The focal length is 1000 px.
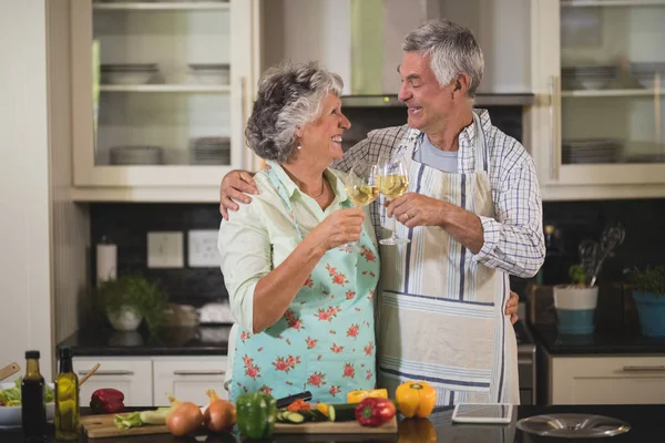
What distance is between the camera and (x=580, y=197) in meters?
3.96

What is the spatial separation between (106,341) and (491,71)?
1.88 meters

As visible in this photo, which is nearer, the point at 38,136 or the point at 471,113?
the point at 471,113

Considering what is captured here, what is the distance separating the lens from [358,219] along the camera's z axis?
223 centimetres

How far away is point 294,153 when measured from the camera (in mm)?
2520

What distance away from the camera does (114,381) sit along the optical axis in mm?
3717

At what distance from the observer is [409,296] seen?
8.56 feet

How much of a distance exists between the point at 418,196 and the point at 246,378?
1.99 ft

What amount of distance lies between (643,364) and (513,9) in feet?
5.00

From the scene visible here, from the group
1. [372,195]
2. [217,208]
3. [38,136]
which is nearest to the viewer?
[372,195]

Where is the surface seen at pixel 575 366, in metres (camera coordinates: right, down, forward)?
(0.89, 0.53, 3.69)

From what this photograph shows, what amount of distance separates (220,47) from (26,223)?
3.36 feet

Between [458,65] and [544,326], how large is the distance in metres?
1.80

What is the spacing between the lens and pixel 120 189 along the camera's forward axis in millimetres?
3977

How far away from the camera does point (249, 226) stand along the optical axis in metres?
2.39

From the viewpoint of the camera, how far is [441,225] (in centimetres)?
241

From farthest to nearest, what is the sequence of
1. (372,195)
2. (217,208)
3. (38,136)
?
(217,208) → (38,136) → (372,195)

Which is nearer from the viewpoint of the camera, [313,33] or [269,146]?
[269,146]

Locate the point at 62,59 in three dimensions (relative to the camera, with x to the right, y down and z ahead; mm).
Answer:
(-1030, -619, 3834)

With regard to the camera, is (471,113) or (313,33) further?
(313,33)

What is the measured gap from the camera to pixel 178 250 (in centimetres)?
436

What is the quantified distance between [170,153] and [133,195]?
0.22m

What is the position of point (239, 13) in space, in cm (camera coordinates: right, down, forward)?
(-36, -81, 390)
